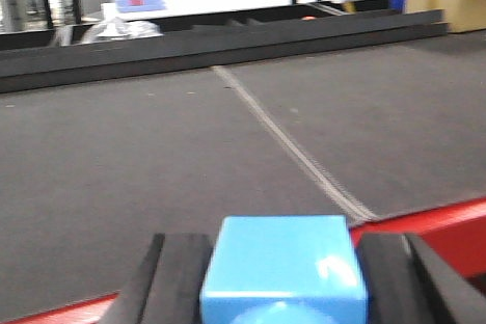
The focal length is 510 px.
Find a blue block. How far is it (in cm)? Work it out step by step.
Pixel: (285, 293)
Opposite edges: (200, 306), (366, 306)
Apparent size = 366 − 200 = 166 px
Real size ≈ 2.8 cm
Distance = focal length × real size / apparent size = 510 × 2.8 / 166 = 8.6 cm
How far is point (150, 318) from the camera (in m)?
0.085
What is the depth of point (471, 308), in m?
0.083
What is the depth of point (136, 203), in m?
0.723
